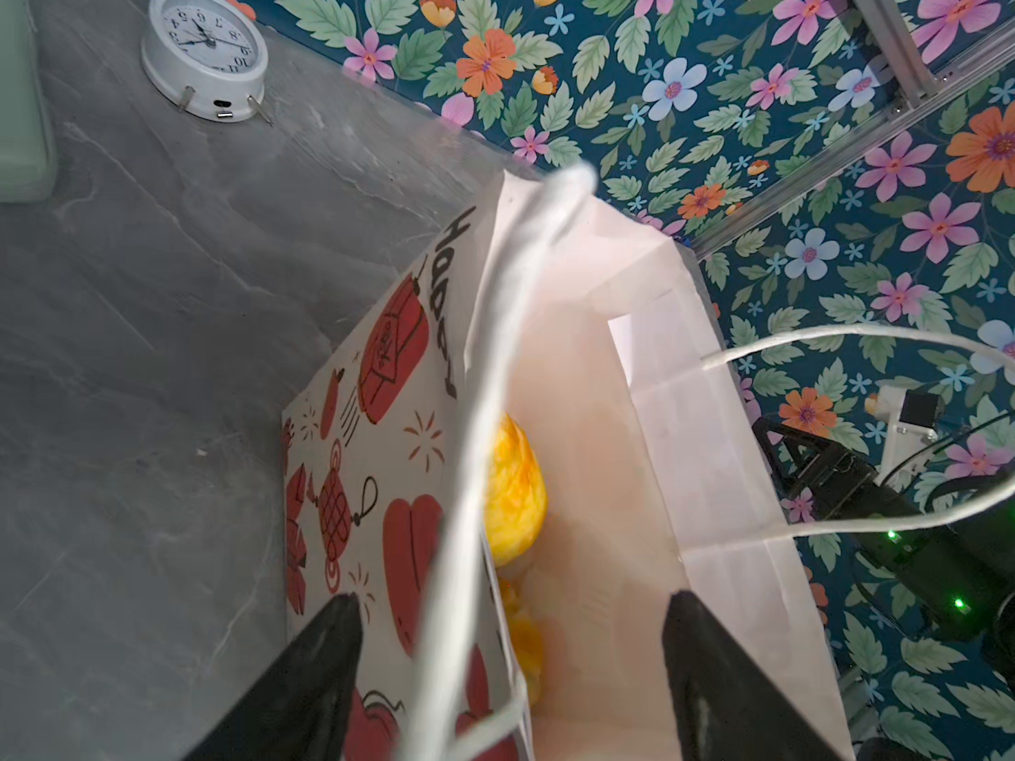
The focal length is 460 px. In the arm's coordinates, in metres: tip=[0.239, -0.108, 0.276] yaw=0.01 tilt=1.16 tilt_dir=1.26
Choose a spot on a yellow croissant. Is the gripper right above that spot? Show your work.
Yellow croissant: at (514, 501)
Spot straight below the gripper: (241, 666)
Offset right in the picture ≈ 0.063 m
Offset up in the picture ≈ 0.056 m
Picture right, in the arm's axes = (cos(yaw), sin(yaw)) = (cos(0.01), sin(0.01)) = (1.000, 0.010)
Picture up, in the arm's axes = (-sin(yaw), cos(yaw)) = (-0.010, 1.000)
Move = offset right * picture right + offset up * picture up = 0.063 * (1.000, 0.010) + 0.056 * (-0.010, 1.000) = (0.062, 0.057) m
New position = tip + move = (0.239, -0.108) + (0.062, 0.057) = (0.301, -0.051) m
Length of the move = sqrt(0.062^2 + 0.057^2) = 0.084 m
Lined up (within 0.02 m)? 0.084 >= 0.02, so no
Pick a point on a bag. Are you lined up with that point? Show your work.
Bag: at (624, 334)
Spot straight below the gripper: (241, 666)
Offset right in the picture ≈ 0.093 m
Offset up in the picture ≈ 0.128 m
Picture right, in the arm's axes = (cos(yaw), sin(yaw)) = (cos(0.01), sin(0.01)) = (1.000, 0.010)
Picture up, in the arm's axes = (-sin(yaw), cos(yaw)) = (-0.010, 1.000)
Move = offset right * picture right + offset up * picture up = 0.093 * (1.000, 0.010) + 0.128 * (-0.010, 1.000) = (0.092, 0.129) m
New position = tip + move = (0.239, -0.108) + (0.092, 0.129) = (0.331, 0.021) m
Length of the move = sqrt(0.092^2 + 0.129^2) = 0.158 m
Lined up (within 0.02 m)? 0.158 >= 0.02, so no
